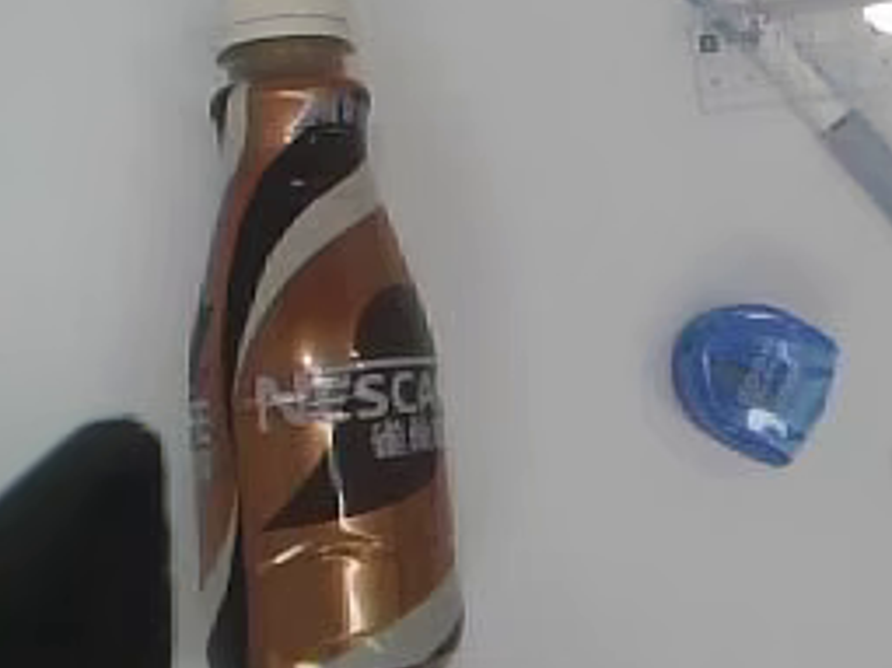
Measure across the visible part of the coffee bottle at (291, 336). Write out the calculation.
Actual size ≈ 5.3 cm
Opposite edges: (191, 345), (428, 325)
Size in the image = √((428 - 191)² + (345 - 325)²) = 238 px
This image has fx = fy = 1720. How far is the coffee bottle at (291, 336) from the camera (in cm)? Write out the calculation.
Depth = focal length · actual size / size in the image = 1720 · 5.3 / 238 = 38.3 cm
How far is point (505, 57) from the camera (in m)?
0.46
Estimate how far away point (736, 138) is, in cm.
46.9
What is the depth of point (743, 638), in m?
0.45
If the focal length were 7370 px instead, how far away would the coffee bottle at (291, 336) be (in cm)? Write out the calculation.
Depth = focal length · actual size / size in the image = 7370 · 5.3 / 238 = 164.1 cm
